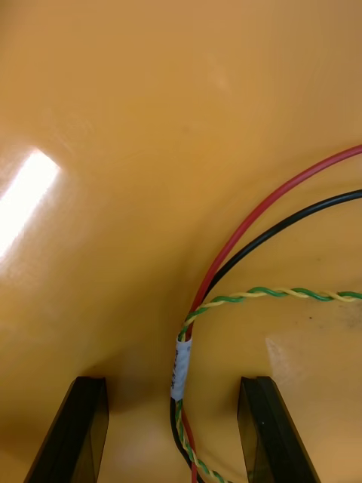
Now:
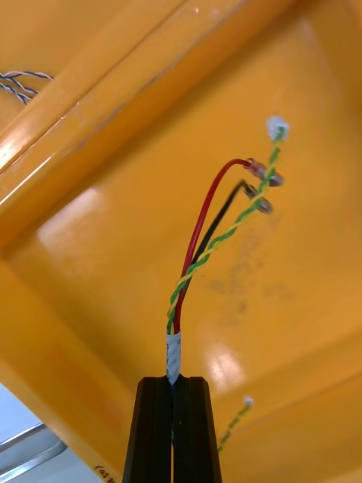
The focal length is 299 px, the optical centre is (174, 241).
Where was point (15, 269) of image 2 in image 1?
out of view
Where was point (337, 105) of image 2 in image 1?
out of view
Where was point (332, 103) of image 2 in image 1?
out of view
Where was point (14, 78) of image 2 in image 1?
out of view
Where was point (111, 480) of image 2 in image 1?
out of view
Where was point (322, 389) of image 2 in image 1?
out of view
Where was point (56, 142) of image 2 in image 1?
out of view
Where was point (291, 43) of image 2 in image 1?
out of view
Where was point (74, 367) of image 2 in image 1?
out of view
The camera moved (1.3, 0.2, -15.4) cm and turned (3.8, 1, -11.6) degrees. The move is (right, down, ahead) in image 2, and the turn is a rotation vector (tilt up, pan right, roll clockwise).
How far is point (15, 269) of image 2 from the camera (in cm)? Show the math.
In image 1: out of view, so can't triangulate
Estimated depth ~ 25.0 cm
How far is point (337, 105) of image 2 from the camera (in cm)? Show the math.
In image 1: out of view, so can't triangulate
Estimated depth ~ 19.1 cm
